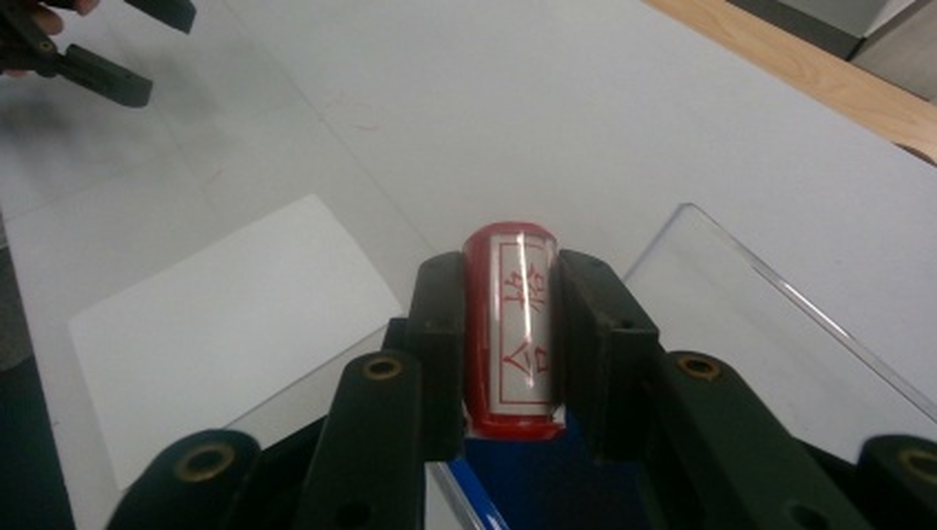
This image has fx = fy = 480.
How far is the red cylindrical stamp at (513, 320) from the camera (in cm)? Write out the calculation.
Real size ≈ 4.0 cm
Endpoints: (512, 223), (515, 438)
Size in the image = √((515 - 512)² + (438 - 223)²) = 215 px
Depth = focal length · real size / size in the image = 480 · 4.0 / 215 = 8.9 cm
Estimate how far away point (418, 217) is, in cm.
28.8
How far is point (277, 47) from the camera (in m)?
0.384
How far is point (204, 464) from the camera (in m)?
0.057
